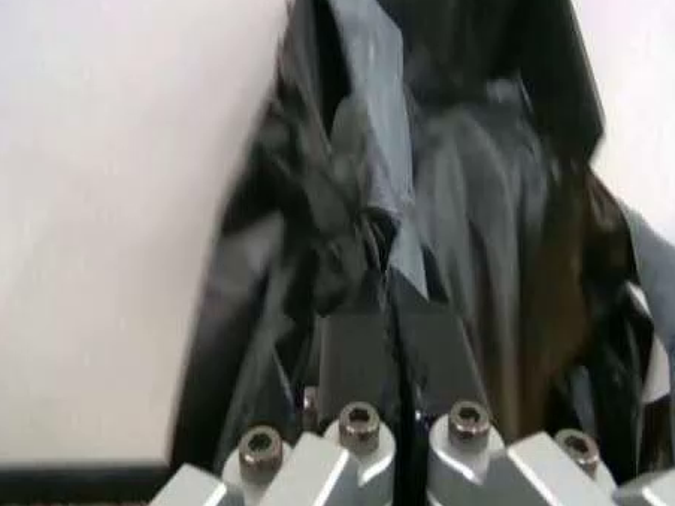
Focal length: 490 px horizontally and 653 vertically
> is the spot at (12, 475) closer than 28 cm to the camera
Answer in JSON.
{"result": false}
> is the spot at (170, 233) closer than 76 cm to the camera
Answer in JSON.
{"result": true}
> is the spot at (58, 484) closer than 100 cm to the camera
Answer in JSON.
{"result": true}
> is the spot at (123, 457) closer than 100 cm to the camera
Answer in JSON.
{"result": true}
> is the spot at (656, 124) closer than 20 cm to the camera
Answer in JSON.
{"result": false}
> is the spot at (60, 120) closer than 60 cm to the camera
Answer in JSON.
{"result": true}
